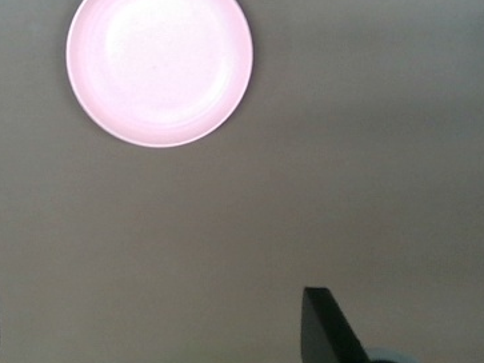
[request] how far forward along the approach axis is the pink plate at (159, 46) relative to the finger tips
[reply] 410mm
